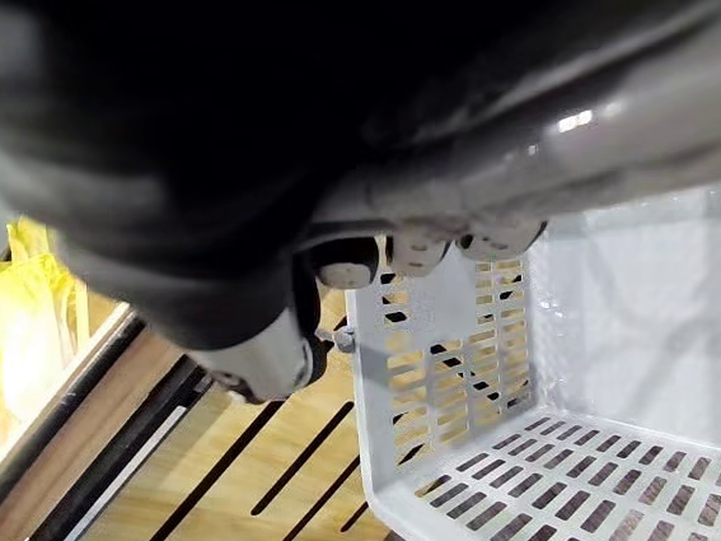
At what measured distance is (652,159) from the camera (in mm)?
47

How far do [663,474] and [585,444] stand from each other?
4.7 cm

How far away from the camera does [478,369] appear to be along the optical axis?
30.6 cm

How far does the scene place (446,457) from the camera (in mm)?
280

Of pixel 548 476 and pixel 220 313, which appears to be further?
pixel 548 476

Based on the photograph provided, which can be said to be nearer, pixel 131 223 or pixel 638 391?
pixel 131 223

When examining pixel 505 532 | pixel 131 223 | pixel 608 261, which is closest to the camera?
pixel 131 223

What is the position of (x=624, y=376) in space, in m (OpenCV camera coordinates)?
(0.201, 0.081, 0.298)

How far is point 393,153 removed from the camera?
0.06 metres

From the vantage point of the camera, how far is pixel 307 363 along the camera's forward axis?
103 mm

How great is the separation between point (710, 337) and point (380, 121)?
31.0 cm

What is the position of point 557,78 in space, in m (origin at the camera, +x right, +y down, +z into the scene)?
(0.024, -0.023, 0.049)

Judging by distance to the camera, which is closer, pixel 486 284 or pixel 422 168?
pixel 422 168

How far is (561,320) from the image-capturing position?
0.32 m

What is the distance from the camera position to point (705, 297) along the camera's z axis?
0.26 meters

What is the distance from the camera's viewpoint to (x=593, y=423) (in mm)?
309

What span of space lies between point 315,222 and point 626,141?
0.05 meters

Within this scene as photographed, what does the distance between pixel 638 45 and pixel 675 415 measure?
32.9cm

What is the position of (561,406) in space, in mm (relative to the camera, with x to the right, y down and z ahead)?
(172, 117, 333)

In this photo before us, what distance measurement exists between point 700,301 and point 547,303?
9.6 cm

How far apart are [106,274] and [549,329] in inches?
13.46

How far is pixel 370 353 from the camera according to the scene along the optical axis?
0.24 meters

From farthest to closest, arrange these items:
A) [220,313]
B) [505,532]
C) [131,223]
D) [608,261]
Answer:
[608,261] → [505,532] → [220,313] → [131,223]
